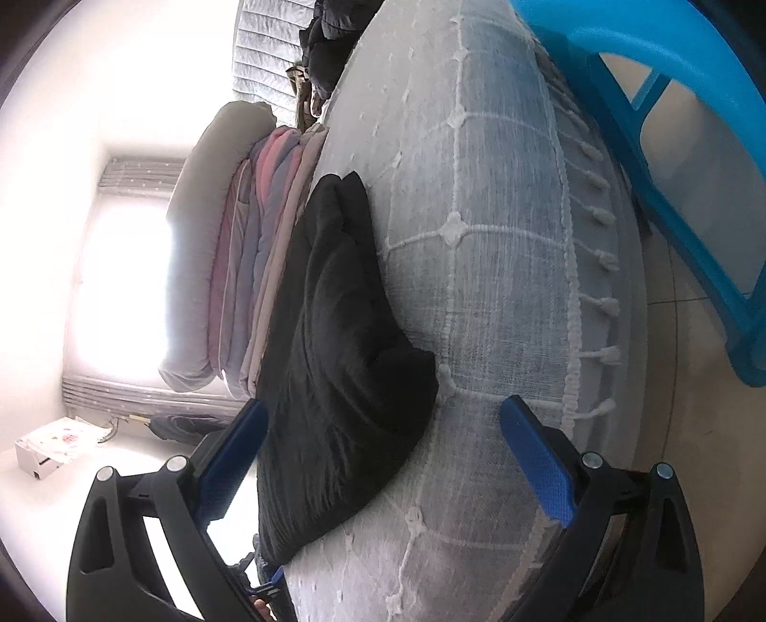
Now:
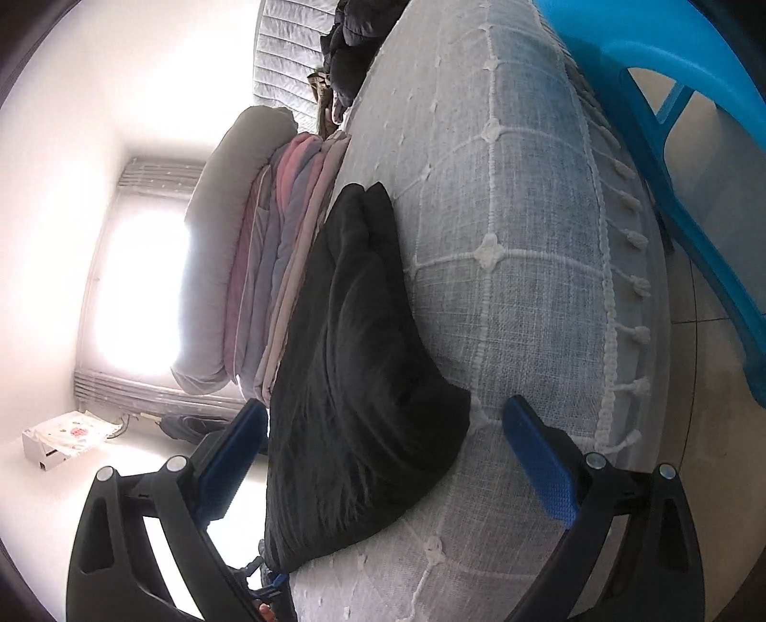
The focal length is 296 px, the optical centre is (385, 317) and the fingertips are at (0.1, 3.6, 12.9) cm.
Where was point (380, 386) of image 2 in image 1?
[350, 348]
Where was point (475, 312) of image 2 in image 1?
[441, 286]
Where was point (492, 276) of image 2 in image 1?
[456, 251]
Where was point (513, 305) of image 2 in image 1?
[476, 276]
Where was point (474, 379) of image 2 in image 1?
[444, 349]
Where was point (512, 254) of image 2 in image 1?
[475, 229]
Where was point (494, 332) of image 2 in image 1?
[460, 303]
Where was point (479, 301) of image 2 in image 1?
[445, 275]
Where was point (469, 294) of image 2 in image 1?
[436, 270]
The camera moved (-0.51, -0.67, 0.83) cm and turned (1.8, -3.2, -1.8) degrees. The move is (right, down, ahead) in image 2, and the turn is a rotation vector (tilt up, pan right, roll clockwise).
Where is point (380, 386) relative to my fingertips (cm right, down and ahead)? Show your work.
Match in image 1: (350, 348)
Lens distortion: too large to triangulate
Depth ≈ 12.9 cm
Right of the camera = (x − centre x) × depth ÷ focal length = (380 − 385) × 12.9 ÷ 296 = -0.2 cm
Down from the camera = (y − centre y) × depth ÷ focal length = (386 − 317) × 12.9 ÷ 296 = 3.0 cm
Offset = (right, down, depth) − fingertips = (-0.2, 3.0, 12.9) − (0.1, 3.6, 12.9) = (-0.3, -0.6, 0.0) cm
Would the fingertips close on that exact spot? yes
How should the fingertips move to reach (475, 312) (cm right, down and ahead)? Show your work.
Match in image 1: (441, 286)
Lens distortion: too large to triangulate
Depth ≈ 13.3 cm
Right of the camera ≈ 4.2 cm
Down from the camera ≈ -0.2 cm
Offset = (right, down, depth) − fingertips = (4.2, -0.2, 13.3) − (0.1, 3.6, 12.9) = (4.1, -3.8, 0.4) cm
Would the fingertips close on that exact spot? no
